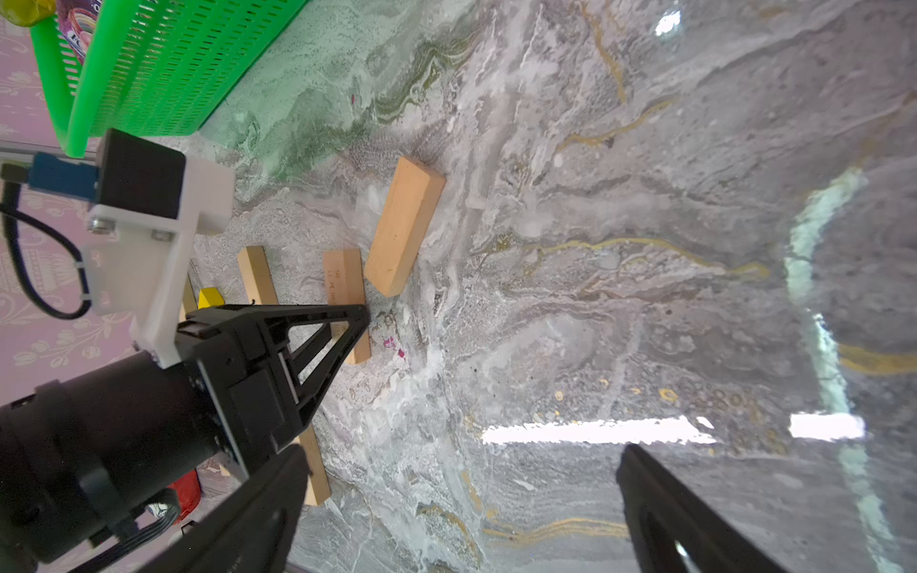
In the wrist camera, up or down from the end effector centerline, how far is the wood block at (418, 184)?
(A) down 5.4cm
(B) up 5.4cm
(B)
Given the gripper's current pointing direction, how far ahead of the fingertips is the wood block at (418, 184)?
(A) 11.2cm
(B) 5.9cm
(A)
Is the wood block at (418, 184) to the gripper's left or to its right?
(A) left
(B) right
(A)
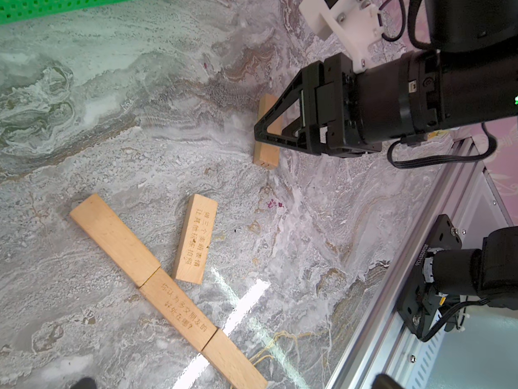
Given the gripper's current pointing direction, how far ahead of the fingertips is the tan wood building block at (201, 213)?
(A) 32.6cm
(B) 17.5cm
(B)
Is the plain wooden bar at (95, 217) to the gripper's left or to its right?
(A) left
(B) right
(A)
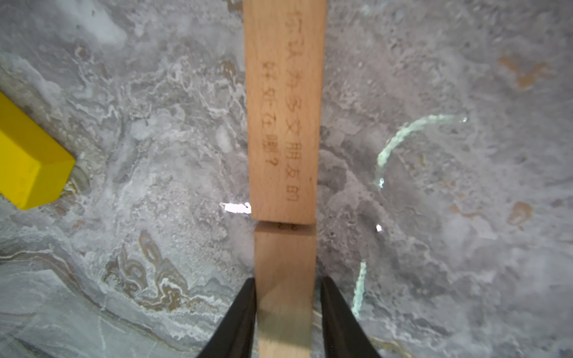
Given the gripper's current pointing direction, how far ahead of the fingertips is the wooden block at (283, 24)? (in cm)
0.8cm
